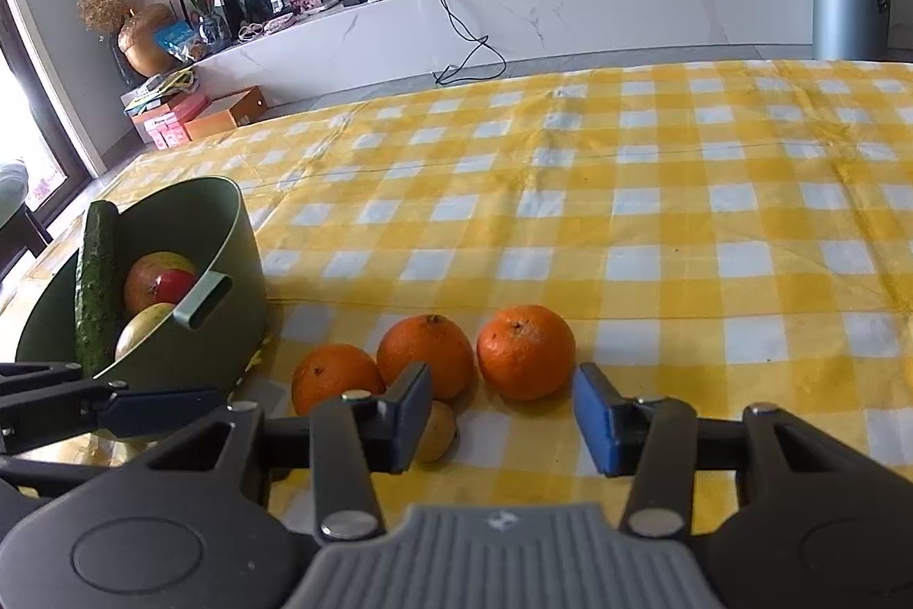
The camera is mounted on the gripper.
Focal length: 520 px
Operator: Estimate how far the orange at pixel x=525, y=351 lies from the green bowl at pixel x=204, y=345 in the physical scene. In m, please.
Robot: About 0.159 meters
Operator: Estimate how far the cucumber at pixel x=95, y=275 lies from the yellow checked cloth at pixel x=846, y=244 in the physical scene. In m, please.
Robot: About 0.470 meters
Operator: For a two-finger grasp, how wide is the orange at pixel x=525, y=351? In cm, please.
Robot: About 4.2 centimeters
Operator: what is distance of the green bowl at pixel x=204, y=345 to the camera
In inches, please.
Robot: About 9.0 inches
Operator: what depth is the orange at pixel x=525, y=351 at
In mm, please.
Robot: About 213 millimeters
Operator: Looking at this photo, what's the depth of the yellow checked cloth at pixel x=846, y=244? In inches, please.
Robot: About 9.9 inches
